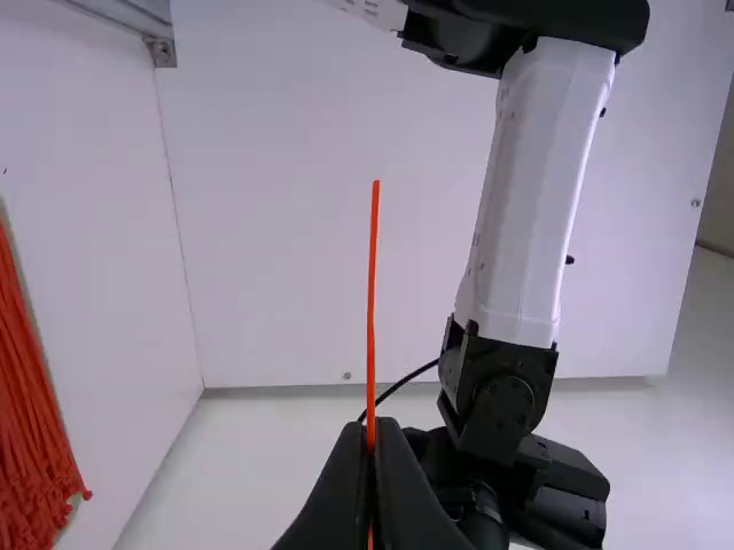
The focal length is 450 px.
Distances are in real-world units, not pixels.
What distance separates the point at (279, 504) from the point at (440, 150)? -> 64.1 centimetres.
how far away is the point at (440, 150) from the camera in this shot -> 79.0 centimetres.
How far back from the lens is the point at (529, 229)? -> 26.5 centimetres.
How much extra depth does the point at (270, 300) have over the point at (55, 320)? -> 39.1 centimetres.
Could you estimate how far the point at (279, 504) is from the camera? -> 69.2 centimetres.
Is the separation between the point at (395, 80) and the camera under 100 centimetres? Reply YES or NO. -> YES.
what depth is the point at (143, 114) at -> 69.0 centimetres.
